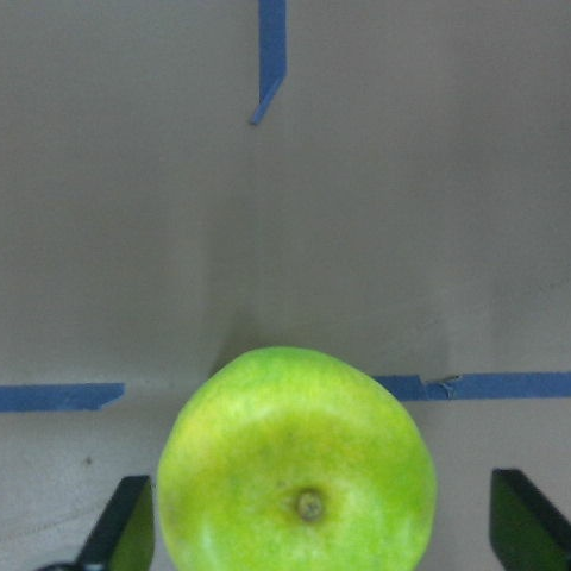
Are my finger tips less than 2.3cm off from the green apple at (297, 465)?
Yes.
